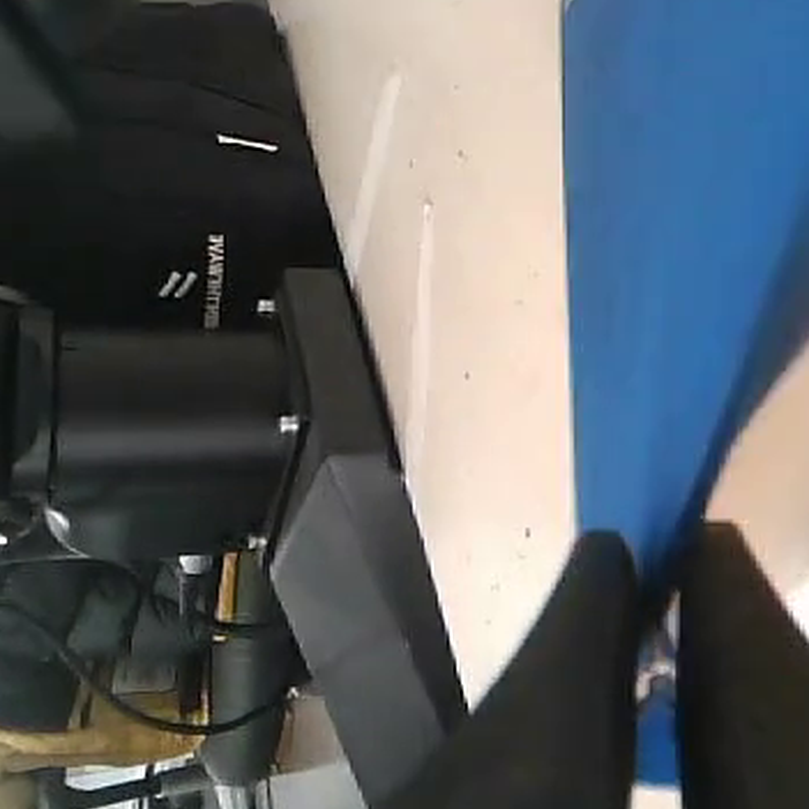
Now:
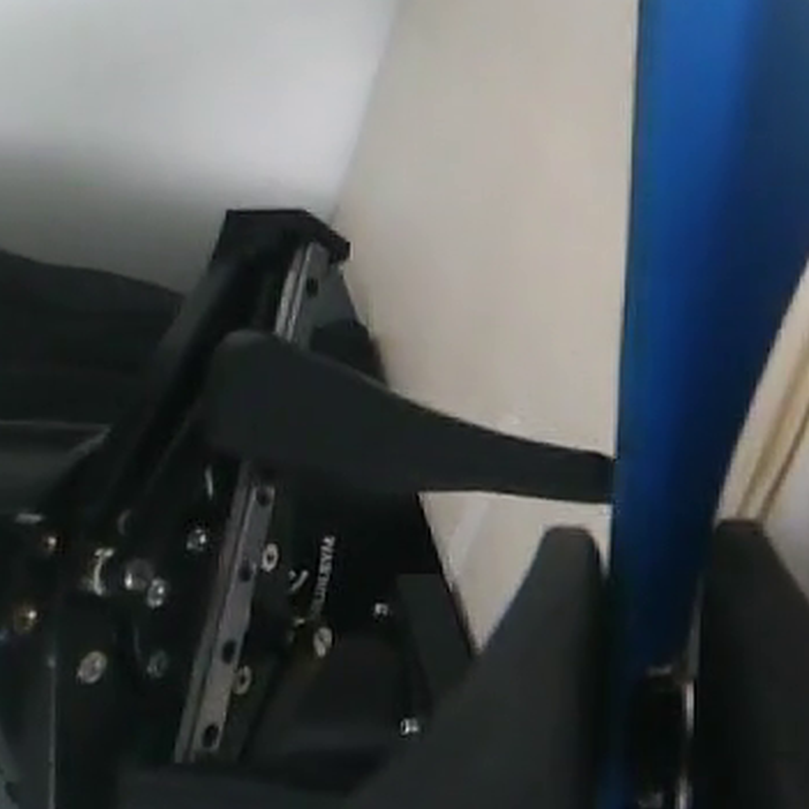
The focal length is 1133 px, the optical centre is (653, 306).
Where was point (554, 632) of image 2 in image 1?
on the gripper
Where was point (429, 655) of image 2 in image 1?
[312, 348]
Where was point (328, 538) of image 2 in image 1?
[215, 237]
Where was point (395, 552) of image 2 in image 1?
[295, 250]
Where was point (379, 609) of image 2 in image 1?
[263, 306]
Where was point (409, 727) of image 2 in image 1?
[285, 425]
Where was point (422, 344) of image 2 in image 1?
[318, 19]
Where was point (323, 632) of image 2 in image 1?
[196, 327]
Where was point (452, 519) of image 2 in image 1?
[349, 208]
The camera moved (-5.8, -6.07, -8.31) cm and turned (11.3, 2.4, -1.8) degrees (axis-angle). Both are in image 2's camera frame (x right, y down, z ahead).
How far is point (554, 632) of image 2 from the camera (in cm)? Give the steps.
Match in image 1: it moves with the camera, so can't triangulate
Estimated depth ≈ 9.3 cm
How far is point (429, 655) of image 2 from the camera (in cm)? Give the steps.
Match in image 1: (312, 348)
Lens distortion: small
Corrected for the turn = (312, 348) rotated by (-11.3, -2.4, 1.8) degrees = (245, 566)
Shift in x = 245 - 429 = -184 px
Pixels from centre = 245 - 653 = -408 px
Depth = (focal length · move right - pixels from centre · move ahead) / shift = (1133 · (-5.8) - (-408) · (-8.31)) / (-184) = (-6571.4 - 3390.48) / (-184) = -9961.88 / (-184) = 54.1 cm
